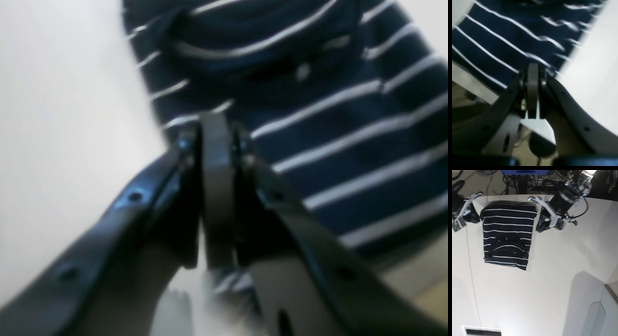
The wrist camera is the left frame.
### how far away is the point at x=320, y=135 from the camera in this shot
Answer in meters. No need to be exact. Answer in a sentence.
The point at x=320, y=135 has a depth from the camera of 0.23 m.

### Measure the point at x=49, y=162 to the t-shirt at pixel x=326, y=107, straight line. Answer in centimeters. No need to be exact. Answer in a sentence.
The distance separating the point at x=49, y=162 and the t-shirt at pixel x=326, y=107 is roughly 18 cm.

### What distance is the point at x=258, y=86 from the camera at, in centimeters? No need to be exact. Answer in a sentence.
Relative to the camera, the point at x=258, y=86 sits at a depth of 23 cm.

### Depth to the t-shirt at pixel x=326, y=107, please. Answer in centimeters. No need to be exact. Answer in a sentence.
From the viewpoint of this photo, the t-shirt at pixel x=326, y=107 is 24 cm away.

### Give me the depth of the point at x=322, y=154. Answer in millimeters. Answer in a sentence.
Seen from the camera, the point at x=322, y=154 lies at a depth of 228 mm.

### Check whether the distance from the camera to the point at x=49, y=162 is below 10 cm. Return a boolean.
False

